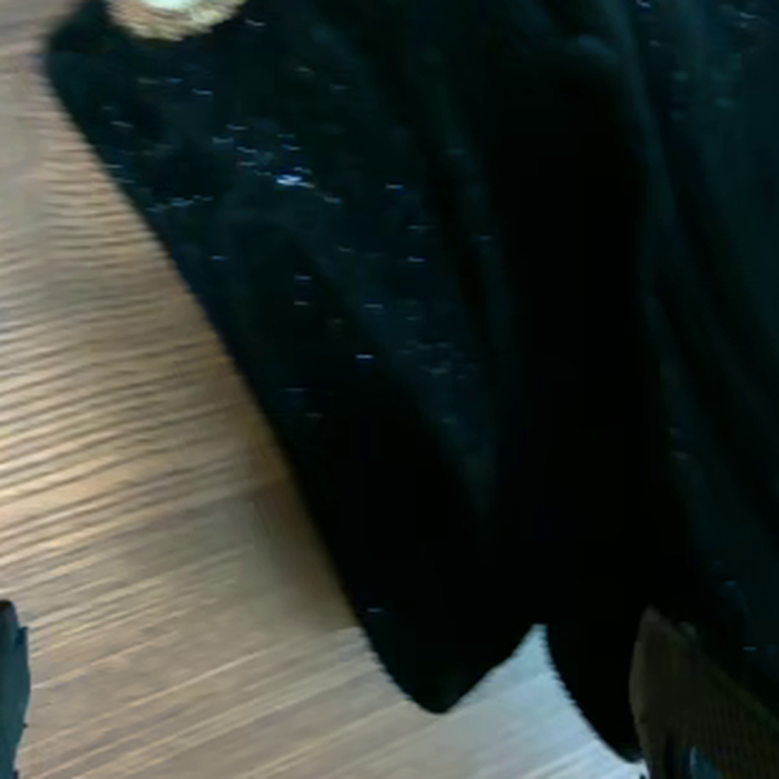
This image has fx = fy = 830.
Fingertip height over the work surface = 10.3 centimetres.
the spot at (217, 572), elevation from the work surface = 0.0 centimetres.
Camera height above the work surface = 18.2 centimetres.
